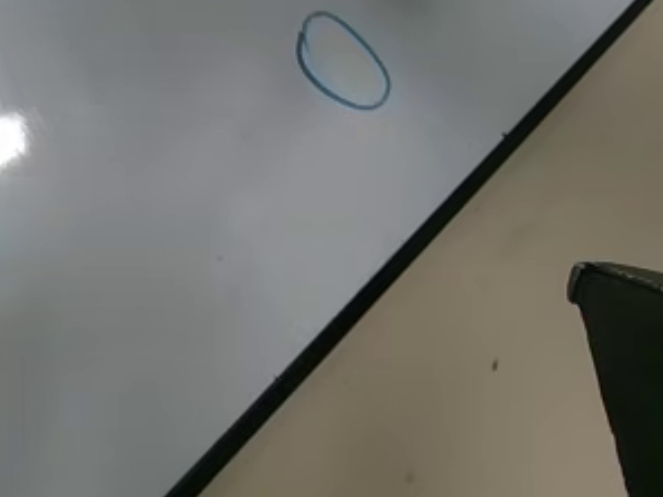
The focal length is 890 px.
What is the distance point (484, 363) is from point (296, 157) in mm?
62

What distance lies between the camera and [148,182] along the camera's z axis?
0.177m

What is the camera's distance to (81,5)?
176 millimetres

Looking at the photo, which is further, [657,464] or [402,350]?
[402,350]

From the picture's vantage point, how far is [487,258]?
0.726 ft

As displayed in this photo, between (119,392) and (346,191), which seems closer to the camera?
(119,392)

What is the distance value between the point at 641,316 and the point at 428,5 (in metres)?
0.156

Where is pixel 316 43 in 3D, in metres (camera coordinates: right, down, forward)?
(-0.004, -0.049, 0.210)

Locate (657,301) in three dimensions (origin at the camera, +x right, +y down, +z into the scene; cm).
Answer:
(3.2, 0.5, 9.3)

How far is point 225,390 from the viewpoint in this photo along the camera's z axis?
0.582 feet

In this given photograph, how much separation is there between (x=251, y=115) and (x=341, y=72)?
0.096ft

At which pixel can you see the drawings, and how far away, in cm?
[346,61], 21.5 cm

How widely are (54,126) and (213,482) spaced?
0.076 m

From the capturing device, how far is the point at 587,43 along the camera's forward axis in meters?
0.272

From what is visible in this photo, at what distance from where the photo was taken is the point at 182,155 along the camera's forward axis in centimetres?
18.3

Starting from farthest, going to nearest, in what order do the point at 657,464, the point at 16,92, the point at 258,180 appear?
the point at 258,180
the point at 16,92
the point at 657,464

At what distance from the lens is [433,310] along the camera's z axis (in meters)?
0.209

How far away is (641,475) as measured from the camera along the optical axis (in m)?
0.094
